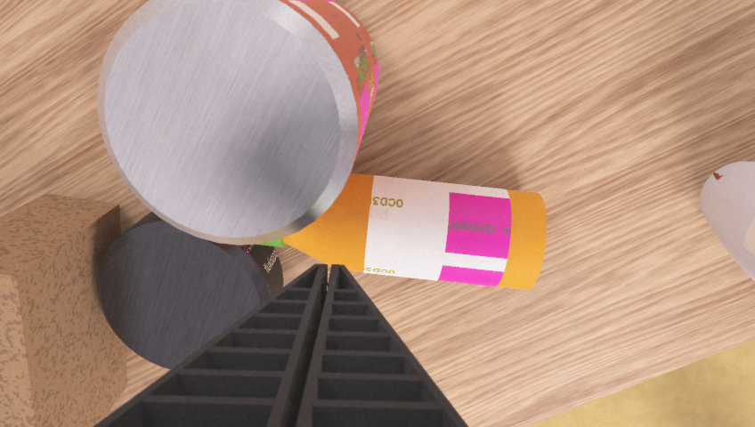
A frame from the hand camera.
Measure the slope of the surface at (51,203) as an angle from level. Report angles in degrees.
90°.
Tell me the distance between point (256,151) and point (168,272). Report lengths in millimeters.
139 mm.
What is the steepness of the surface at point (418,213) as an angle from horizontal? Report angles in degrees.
39°.
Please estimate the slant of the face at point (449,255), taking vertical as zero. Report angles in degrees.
87°.
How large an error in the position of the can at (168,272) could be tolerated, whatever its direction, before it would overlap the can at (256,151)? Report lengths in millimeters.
45 mm.
